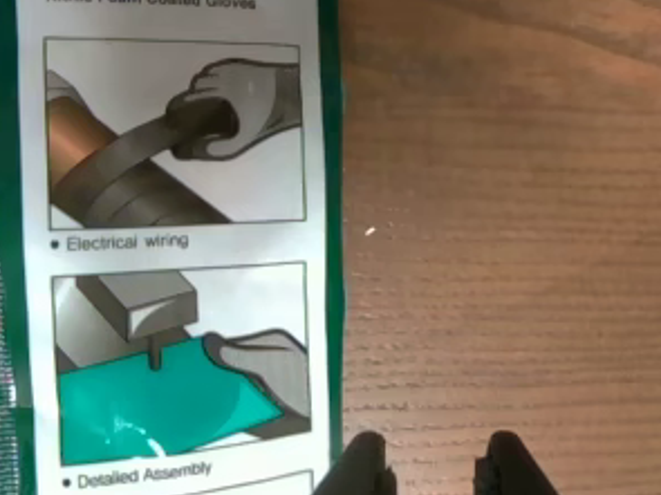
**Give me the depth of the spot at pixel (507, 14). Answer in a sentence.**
Relative to the camera, the spot at pixel (507, 14) sits at a depth of 17.9 centimeters.

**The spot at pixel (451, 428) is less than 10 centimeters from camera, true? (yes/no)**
No.

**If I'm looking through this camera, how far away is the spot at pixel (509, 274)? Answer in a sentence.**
The depth at the spot at pixel (509, 274) is 18.8 centimeters.

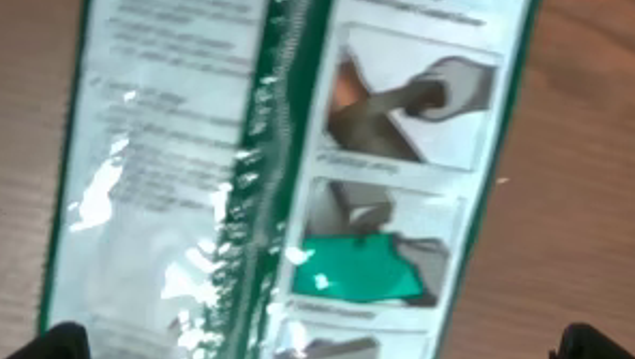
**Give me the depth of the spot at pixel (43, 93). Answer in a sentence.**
Relative to the camera, the spot at pixel (43, 93) sits at a depth of 21.8 centimeters.

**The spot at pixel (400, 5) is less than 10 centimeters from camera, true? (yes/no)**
No.

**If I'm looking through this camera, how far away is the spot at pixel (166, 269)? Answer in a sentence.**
The depth at the spot at pixel (166, 269) is 22.3 centimeters.

